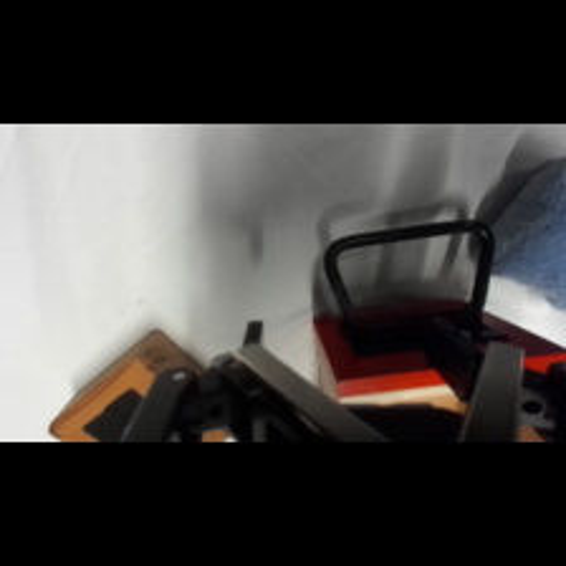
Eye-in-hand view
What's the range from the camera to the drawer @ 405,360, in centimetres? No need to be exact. 17 cm.
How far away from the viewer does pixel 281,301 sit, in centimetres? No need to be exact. The depth is 23 cm.
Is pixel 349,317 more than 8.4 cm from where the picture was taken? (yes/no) yes
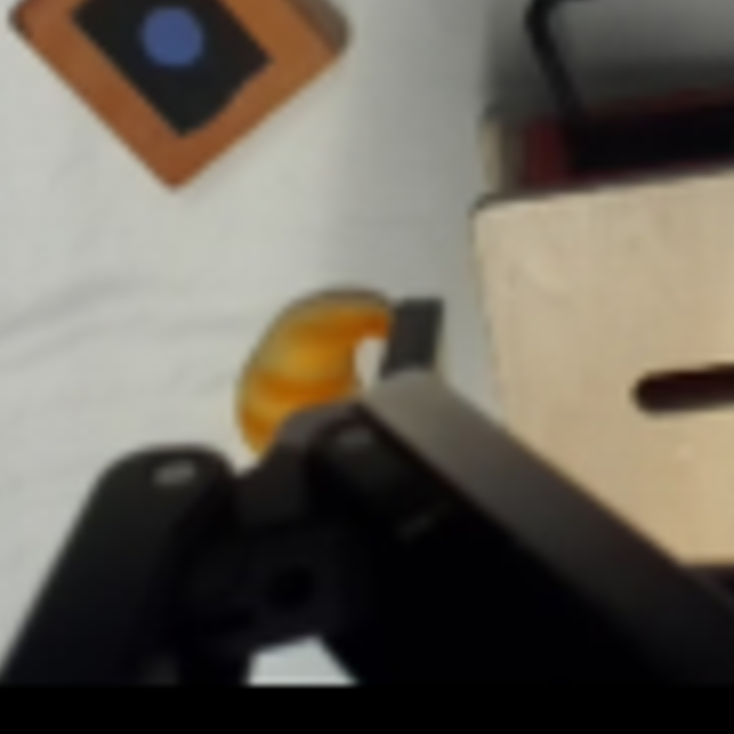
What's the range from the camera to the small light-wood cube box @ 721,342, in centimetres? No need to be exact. 32 cm.
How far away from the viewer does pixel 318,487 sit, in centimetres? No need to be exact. The depth is 11 cm.
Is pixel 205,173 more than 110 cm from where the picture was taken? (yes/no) no
